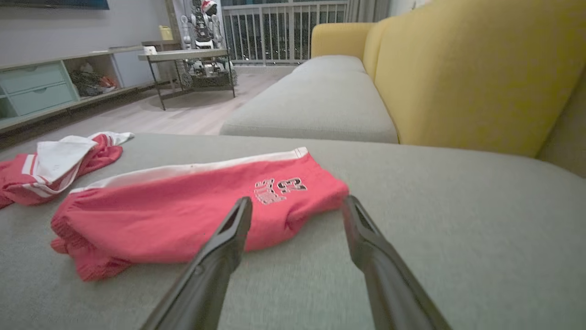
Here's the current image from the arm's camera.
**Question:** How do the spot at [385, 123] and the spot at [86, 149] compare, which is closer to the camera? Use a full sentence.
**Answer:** Of the spot at [385, 123] and the spot at [86, 149], the shallower in depth is the spot at [86, 149].

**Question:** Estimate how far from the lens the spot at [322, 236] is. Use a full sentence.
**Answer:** Measured from the camera, the spot at [322, 236] is 24.2 cm away.

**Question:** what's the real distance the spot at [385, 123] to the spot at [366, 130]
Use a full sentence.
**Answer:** A straight line from the spot at [385, 123] to the spot at [366, 130] would be 8.1 cm long.

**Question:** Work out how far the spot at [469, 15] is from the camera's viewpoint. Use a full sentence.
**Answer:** From the look of it, the spot at [469, 15] is 43.5 cm from the camera.

